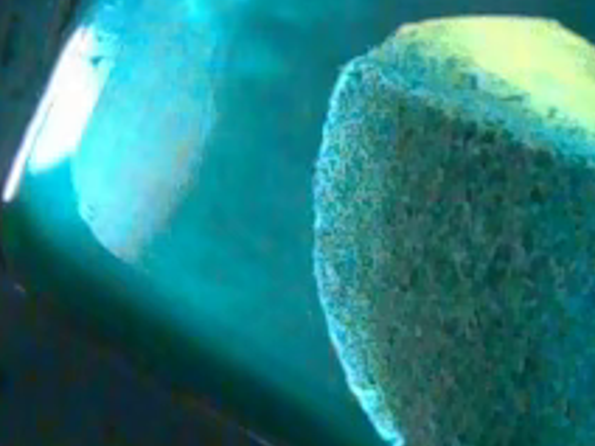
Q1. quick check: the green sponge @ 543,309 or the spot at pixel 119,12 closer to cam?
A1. That would be the green sponge @ 543,309.

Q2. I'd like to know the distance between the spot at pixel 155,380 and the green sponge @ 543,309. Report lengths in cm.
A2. I get 15.3 cm.

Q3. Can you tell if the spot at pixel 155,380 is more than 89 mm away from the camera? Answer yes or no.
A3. Yes.

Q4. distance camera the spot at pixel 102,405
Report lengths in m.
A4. About 0.208 m from the camera.

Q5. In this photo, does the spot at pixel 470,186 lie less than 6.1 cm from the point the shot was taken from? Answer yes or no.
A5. No.

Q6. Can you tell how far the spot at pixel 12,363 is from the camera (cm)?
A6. 20.9 cm or so.

